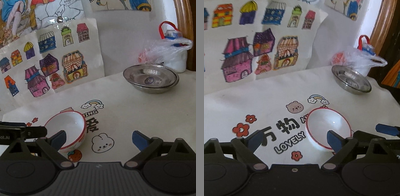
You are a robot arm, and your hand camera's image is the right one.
<question>Roughly how much farther back than pixel (269, 15) is pixel (386, 43)? Roughly is fine.</question>
<answer>Approx. 26 cm</answer>
<question>Give an estimate of the distance between pixel (374, 83) and the counter at (213, 118). Roughly is fine.</question>
<answer>Approx. 63 cm</answer>
<question>Can you estimate how far pixel (269, 15) is from pixel (335, 115)? Roughly is fine.</question>
<answer>Approx. 26 cm</answer>
<question>What depth does the camera see the counter at (213, 118) at? Roughly is fine.</question>
<answer>Approx. 18 cm</answer>
<question>is pixel (321, 148) further away than 40 cm from cam</question>
<answer>No</answer>
<question>Please compare pixel (374, 83) and pixel (335, 115) and say which is nearer to the camera.</question>
<answer>Pixel (335, 115)</answer>
